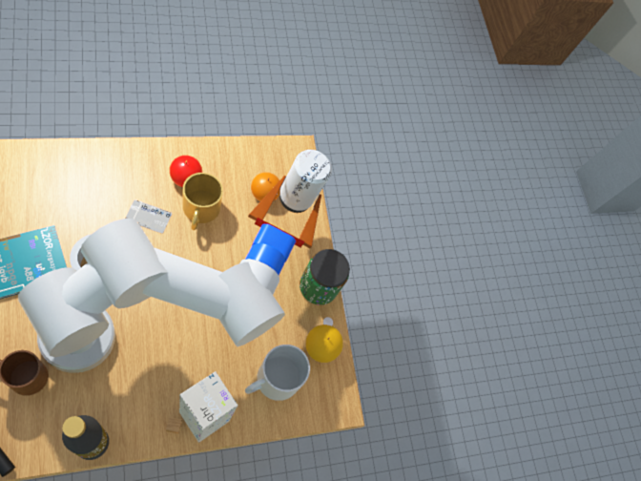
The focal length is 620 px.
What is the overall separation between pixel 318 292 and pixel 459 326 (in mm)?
1181

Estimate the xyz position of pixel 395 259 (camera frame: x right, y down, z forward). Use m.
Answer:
(0.289, 0.072, 2.371)

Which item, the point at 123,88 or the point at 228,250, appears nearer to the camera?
the point at 228,250

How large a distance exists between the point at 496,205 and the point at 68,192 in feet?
5.834

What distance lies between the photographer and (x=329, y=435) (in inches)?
80.91

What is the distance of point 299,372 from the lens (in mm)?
1276

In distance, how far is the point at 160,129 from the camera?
238.4 cm

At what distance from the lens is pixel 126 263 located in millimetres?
995

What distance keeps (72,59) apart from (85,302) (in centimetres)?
171.6

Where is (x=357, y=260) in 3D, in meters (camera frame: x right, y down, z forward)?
(0.140, 0.074, 2.336)

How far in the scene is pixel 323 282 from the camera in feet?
4.077

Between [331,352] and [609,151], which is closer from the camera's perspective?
[331,352]

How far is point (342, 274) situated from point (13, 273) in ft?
2.125

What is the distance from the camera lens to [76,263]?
123.0 centimetres

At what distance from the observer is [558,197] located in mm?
2660

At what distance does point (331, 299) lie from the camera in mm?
1325

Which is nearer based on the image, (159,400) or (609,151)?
(159,400)
